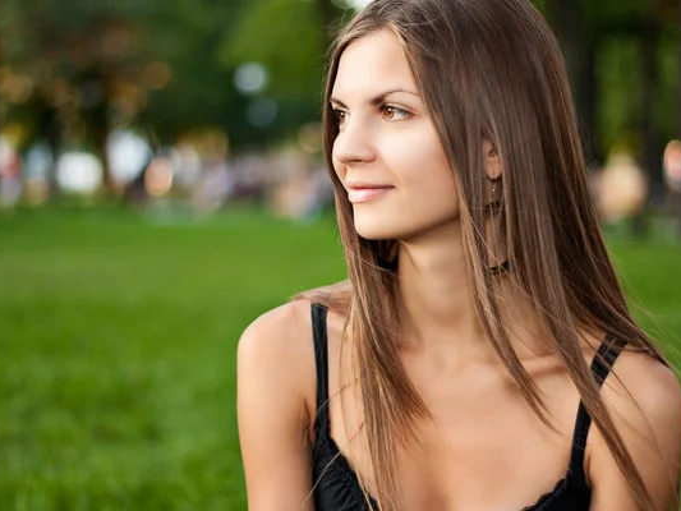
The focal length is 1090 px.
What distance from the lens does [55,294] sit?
1322 cm

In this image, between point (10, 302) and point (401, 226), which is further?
point (10, 302)

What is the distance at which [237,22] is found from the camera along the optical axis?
58884 mm

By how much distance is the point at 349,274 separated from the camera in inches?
113

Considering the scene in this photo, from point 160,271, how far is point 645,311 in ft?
47.6

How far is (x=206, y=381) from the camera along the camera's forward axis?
7676mm

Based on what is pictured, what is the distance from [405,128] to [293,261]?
15561 millimetres

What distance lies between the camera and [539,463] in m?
2.75

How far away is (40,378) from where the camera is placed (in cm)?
748

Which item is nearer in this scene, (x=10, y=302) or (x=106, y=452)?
(x=106, y=452)

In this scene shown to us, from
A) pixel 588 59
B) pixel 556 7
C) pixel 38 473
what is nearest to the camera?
pixel 38 473

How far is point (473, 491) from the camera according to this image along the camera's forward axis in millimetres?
2765

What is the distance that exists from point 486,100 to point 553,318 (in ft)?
1.87

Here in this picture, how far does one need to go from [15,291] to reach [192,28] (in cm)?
3919

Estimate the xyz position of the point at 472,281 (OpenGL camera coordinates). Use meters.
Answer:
(0.32, -0.06, -2.68)

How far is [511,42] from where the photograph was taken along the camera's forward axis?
8.47ft

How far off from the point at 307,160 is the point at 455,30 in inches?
3034

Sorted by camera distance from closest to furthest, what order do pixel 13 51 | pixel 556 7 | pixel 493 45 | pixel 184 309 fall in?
pixel 493 45
pixel 184 309
pixel 556 7
pixel 13 51

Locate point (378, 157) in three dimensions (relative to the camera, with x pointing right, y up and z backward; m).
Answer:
(0.09, 0.24, -2.66)

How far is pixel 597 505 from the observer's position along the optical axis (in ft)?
8.78

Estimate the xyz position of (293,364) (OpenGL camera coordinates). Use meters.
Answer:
(-0.12, -0.28, -2.83)

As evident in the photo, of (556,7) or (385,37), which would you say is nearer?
(385,37)

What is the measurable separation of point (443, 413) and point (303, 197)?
39.3 m
